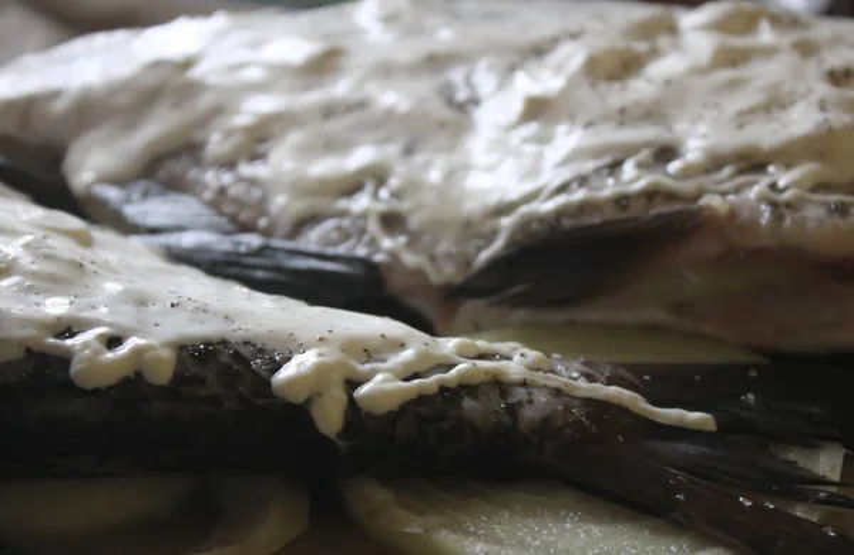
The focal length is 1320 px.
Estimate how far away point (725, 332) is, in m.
0.27
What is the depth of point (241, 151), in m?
0.32
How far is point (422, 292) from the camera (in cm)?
28.5
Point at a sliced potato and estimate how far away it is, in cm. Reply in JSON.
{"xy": [622, 345], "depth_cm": 27.2}
